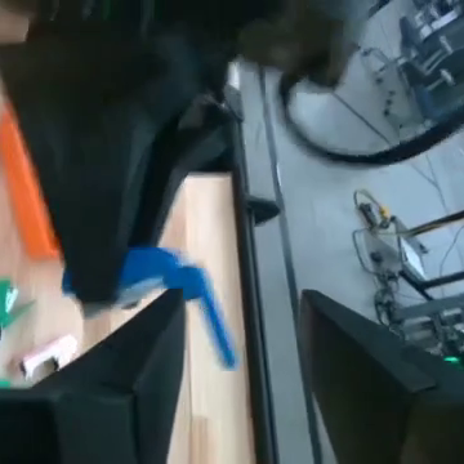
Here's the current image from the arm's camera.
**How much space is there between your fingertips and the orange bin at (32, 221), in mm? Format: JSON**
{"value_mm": 304}

